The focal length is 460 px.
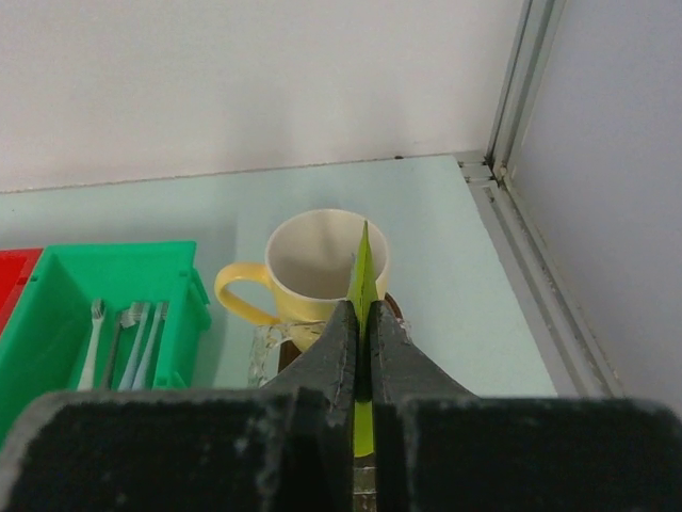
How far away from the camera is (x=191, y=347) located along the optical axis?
0.37 m

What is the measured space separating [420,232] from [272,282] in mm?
243

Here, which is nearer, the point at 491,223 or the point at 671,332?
the point at 671,332

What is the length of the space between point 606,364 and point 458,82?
34.3cm

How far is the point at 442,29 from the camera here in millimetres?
479

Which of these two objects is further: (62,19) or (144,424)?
(62,19)

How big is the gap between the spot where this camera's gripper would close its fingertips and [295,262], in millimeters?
186

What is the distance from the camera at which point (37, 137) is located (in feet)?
1.72

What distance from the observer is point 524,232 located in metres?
0.53

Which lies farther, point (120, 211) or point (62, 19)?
point (120, 211)

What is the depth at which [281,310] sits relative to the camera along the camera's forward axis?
0.30m

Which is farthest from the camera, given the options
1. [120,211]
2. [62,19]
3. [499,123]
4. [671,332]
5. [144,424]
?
[499,123]

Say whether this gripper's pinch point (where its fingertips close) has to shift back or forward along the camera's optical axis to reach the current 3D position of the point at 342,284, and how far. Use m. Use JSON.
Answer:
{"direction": "forward", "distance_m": 0.206}

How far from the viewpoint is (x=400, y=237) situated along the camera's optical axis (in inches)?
19.10

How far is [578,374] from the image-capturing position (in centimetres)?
39.0

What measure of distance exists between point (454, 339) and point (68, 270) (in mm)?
330

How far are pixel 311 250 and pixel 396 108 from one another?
11.14 inches

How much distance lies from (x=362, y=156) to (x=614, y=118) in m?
0.30

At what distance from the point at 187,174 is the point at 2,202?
207 mm

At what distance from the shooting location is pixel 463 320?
41.5cm

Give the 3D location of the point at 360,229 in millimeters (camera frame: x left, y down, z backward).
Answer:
(-14, -18, -323)

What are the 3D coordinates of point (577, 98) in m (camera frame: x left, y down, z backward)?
(-0.226, -0.150, -0.424)

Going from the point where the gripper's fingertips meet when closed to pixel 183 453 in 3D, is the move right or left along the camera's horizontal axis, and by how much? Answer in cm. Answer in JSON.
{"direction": "left", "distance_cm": 1.8}

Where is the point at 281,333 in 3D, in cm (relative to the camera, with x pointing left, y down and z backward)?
(3.7, 4.9, -29.4)

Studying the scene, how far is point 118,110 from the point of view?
512 mm

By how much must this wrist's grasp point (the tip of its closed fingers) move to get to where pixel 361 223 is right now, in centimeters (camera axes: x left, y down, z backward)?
(-0.7, -4.0, -16.9)

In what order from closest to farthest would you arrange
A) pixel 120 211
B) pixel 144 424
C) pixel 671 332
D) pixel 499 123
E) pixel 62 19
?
pixel 144 424
pixel 671 332
pixel 62 19
pixel 120 211
pixel 499 123
